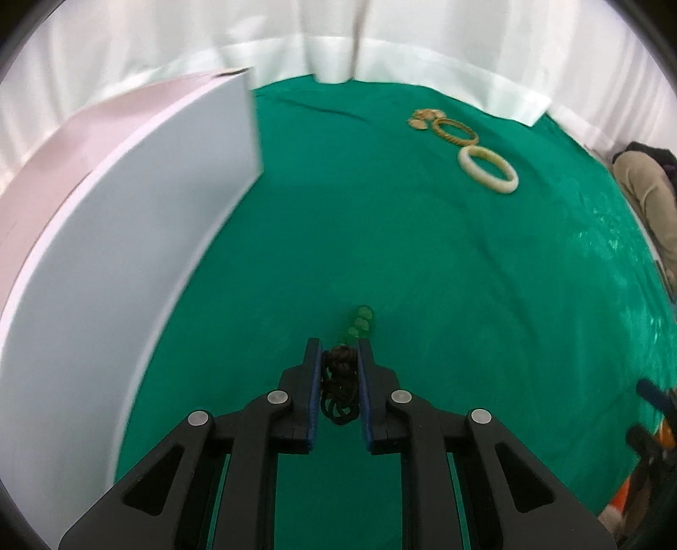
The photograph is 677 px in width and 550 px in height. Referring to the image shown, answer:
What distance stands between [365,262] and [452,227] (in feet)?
0.269

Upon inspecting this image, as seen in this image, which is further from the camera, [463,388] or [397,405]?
[463,388]

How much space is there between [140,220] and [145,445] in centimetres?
12.3

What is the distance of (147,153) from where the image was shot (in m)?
0.093

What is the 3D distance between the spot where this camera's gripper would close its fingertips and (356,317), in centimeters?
2.3

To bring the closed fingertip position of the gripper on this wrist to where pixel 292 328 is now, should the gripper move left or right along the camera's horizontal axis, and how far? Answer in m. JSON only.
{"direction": "left", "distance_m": 0.023}

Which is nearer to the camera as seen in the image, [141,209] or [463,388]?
[141,209]

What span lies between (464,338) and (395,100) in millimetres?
360

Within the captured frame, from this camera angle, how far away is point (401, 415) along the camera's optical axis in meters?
0.069

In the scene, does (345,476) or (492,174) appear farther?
(492,174)

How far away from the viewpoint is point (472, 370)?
129mm

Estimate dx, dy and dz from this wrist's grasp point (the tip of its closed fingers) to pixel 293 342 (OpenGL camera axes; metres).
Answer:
(-0.022, 0.001, -0.005)

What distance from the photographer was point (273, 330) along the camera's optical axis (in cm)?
13.8

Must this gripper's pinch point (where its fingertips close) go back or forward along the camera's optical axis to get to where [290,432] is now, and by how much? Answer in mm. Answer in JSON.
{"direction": "back", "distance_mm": 65}

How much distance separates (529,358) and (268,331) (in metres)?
0.167

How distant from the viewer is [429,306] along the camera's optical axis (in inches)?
5.92

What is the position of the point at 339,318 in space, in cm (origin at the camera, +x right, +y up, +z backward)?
(0.3, -2.1, -14.4)

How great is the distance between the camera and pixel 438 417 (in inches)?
2.75

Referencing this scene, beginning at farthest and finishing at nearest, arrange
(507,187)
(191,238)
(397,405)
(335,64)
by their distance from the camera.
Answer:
(335,64) → (507,187) → (191,238) → (397,405)

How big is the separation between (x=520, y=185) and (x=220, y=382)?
0.340 metres

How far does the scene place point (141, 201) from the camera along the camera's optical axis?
0.101 meters

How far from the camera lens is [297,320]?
142 millimetres

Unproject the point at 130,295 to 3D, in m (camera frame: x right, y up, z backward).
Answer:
(-0.111, -0.008, -0.109)

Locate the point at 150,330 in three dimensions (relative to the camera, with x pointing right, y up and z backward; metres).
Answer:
(-0.113, -0.031, -0.129)

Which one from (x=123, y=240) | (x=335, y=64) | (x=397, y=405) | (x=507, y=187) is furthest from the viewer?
(x=335, y=64)

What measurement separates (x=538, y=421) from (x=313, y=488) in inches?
5.46

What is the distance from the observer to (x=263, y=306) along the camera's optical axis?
0.145 meters
